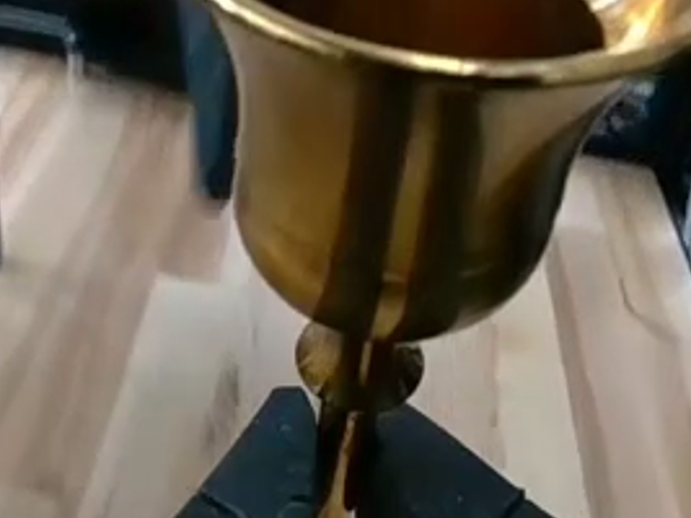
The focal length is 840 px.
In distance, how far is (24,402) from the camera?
374mm

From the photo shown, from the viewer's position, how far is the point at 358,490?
0.296ft

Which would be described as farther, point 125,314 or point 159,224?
point 159,224

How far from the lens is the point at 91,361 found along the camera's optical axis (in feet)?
1.32

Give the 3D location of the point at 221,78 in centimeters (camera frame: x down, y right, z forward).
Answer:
(-4.3, -3.0, 20.2)

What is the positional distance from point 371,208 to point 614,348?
1.451ft

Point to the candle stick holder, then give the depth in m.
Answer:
(456,73), 0.064 m

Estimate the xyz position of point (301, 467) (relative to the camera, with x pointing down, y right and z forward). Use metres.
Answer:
(0.020, -0.004, 0.080)

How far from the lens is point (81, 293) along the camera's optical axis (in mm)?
434

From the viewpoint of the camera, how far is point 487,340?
0.47 metres

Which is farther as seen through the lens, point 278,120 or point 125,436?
point 125,436

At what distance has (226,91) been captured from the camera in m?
0.20

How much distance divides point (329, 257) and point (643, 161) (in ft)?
2.03

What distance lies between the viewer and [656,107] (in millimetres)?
630

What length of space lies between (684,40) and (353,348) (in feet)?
0.14

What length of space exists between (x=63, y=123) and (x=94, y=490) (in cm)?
29.2

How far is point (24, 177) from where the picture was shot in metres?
0.50

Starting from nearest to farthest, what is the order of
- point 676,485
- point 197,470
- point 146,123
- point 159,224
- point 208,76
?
point 208,76
point 197,470
point 676,485
point 159,224
point 146,123
